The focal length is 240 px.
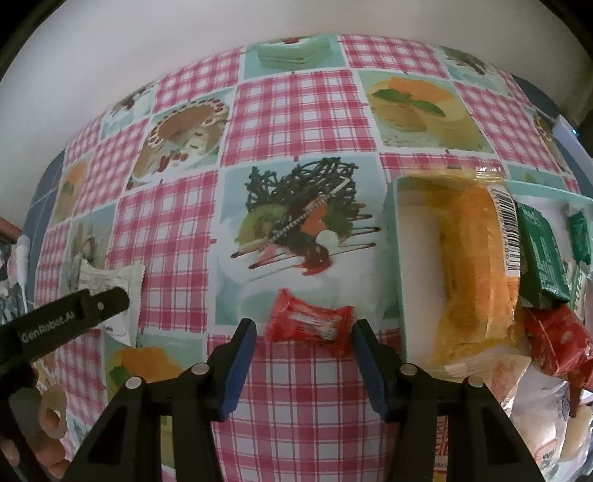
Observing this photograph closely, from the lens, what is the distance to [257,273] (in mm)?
143

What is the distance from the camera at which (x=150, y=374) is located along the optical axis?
12.8cm

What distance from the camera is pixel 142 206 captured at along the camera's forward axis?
7.18 inches

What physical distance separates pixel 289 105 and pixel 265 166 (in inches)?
3.00

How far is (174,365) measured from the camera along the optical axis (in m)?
0.129

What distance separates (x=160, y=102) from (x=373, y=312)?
1.100ft

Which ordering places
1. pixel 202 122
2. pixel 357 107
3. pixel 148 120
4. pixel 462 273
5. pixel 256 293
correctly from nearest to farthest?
pixel 462 273 < pixel 256 293 < pixel 357 107 < pixel 202 122 < pixel 148 120

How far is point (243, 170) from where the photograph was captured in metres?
0.173

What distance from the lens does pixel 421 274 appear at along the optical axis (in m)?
0.118

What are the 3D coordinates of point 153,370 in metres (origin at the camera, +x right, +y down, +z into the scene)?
(-0.106, 0.091, 0.129)

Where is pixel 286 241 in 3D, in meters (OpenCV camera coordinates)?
(-0.006, 0.000, 0.148)

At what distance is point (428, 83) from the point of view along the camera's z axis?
0.185m

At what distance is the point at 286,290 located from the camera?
0.449 feet

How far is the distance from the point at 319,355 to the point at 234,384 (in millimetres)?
64

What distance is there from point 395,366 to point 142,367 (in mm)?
172

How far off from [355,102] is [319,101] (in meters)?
0.033

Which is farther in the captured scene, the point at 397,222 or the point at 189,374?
the point at 397,222

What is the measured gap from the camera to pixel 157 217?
17.5 cm

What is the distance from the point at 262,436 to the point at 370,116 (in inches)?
9.96

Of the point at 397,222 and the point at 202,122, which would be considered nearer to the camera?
the point at 397,222

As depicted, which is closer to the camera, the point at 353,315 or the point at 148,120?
the point at 353,315

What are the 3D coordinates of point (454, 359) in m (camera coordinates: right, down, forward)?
(0.078, 0.056, 0.086)

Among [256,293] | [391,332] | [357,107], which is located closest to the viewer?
[391,332]
